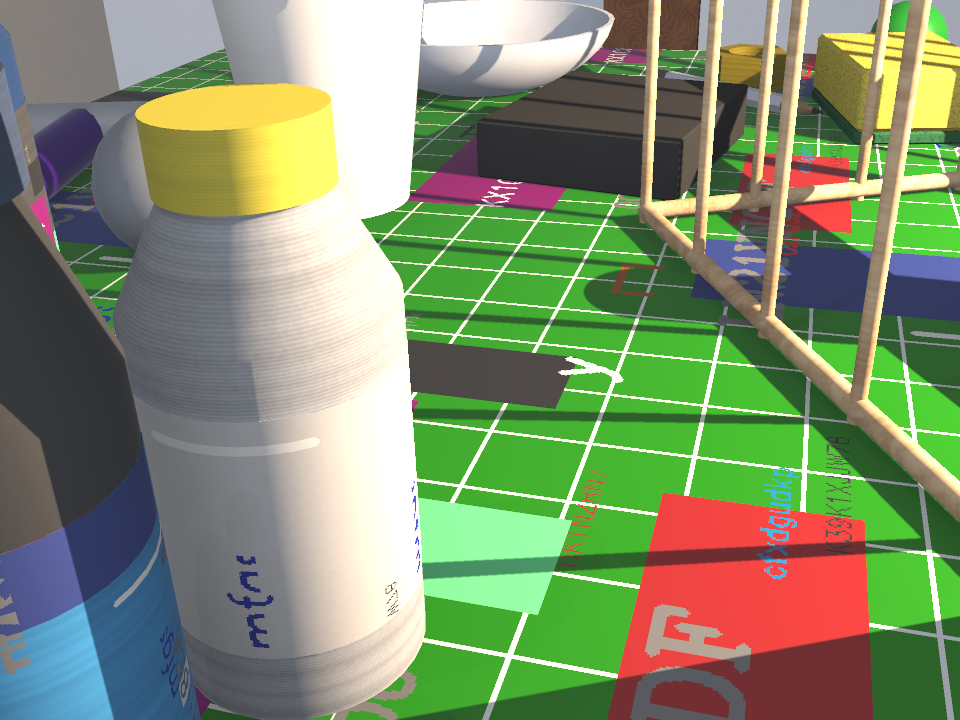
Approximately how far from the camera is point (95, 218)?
0.441 m

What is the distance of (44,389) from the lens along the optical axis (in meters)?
0.119

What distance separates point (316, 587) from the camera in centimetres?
17.9

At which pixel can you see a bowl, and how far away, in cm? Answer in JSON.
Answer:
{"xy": [505, 60], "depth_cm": 56.3}

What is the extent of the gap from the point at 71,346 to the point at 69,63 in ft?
6.822

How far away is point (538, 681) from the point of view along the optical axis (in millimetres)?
199

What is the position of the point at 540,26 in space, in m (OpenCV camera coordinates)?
(0.039, -0.216, 0.683)

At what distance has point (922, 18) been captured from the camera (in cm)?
22.9

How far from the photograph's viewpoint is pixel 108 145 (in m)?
0.367

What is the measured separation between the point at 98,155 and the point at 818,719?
11.80 inches

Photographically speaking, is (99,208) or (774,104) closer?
(99,208)

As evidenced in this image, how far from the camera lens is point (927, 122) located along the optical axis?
49.6cm

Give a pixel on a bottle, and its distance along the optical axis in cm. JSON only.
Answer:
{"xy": [273, 405], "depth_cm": 16.2}

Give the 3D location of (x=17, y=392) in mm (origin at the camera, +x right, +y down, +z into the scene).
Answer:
(-51, 4, 116)

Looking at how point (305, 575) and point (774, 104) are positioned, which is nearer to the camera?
point (305, 575)

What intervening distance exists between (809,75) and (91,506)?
59.7 cm

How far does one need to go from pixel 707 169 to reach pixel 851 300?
6.4 cm

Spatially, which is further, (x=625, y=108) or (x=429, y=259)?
(x=625, y=108)

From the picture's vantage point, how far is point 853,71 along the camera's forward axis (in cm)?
50.4
